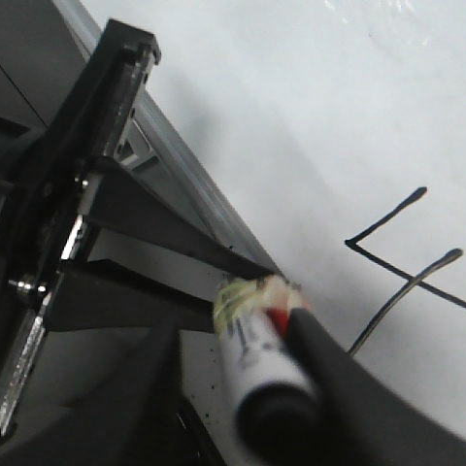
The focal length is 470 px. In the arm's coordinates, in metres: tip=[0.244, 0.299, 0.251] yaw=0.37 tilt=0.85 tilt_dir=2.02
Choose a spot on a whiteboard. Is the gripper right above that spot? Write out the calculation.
Whiteboard: at (319, 109)
Spot straight below the gripper: (236, 351)
Gap right in the picture ≈ 0.037 m
Gap up in the picture ≈ 0.127 m
Picture right, in the arm's axes = (cos(yaw), sin(yaw)) = (cos(0.37), sin(0.37)) = (0.932, 0.362)
Picture up, in the arm's axes = (-sin(yaw), cos(yaw)) = (-0.362, 0.932)
Move = gap right × picture right + gap up × picture up = 0.037 × (0.932, 0.362) + 0.127 × (-0.362, 0.932) = (-0.011, 0.132) m
Goal = tip + move = (0.244, 0.299) + (-0.011, 0.132) = (0.233, 0.431) m
Length of the move = √((-0.011)² + 0.132²) = 0.132 m
Lined up (within 0.02 m)? 0.132 ≥ 0.02, so no
